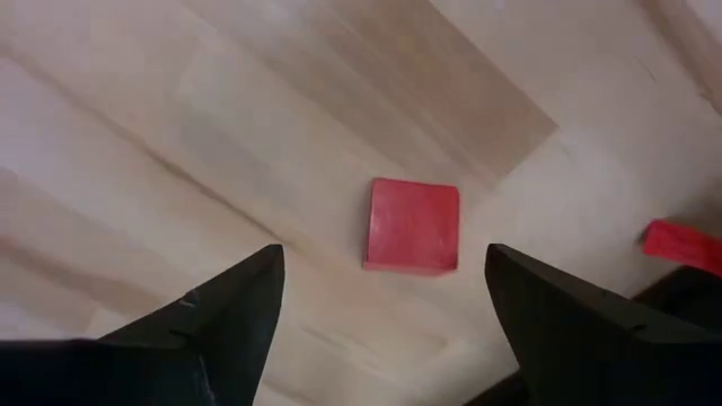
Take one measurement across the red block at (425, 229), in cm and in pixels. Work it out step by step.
Physical size ~ 3.0 cm
Edges: (370, 223), (459, 233)
Apparent size = sqrt((459 - 370)**2 + (233 - 223)**2) = 90 px
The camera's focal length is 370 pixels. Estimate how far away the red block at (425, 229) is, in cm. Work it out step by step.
Depth = focal length * physical size / apparent size = 370 * 3.0 / 90 = 12.3 cm
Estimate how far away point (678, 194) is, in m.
0.127
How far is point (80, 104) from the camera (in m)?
0.123
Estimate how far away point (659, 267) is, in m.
0.142
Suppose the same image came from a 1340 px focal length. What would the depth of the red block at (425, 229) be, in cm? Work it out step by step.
Depth = focal length * physical size / apparent size = 1340 * 3.0 / 90 = 44.7 cm
